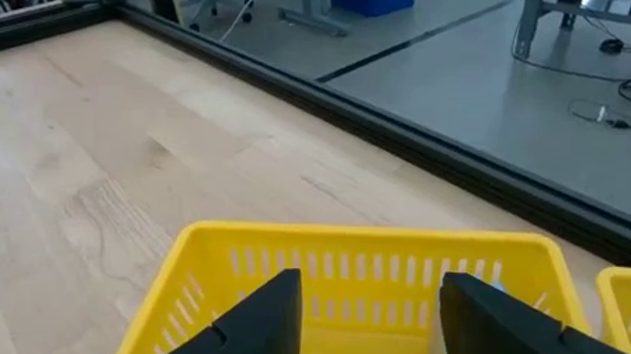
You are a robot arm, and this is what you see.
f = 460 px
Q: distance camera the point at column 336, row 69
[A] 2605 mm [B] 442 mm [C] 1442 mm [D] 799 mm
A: [A]
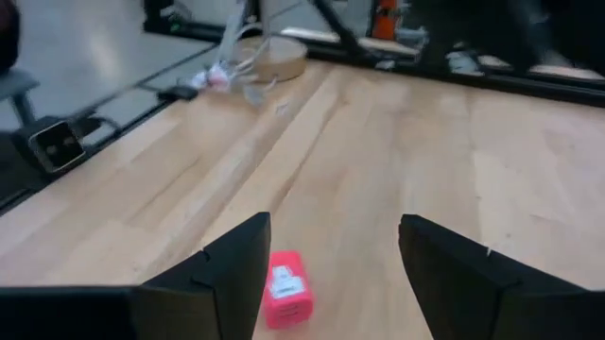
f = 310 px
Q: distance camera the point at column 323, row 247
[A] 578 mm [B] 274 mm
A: [B]
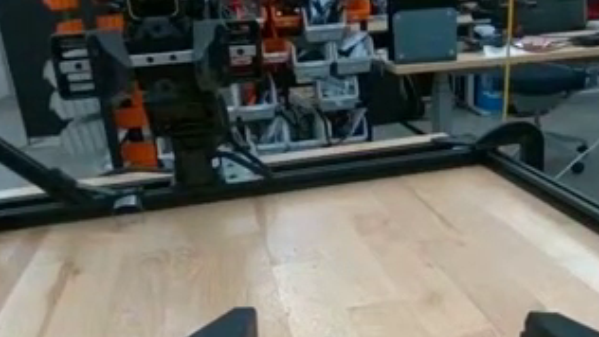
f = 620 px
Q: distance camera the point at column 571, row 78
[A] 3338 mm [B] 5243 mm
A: [A]
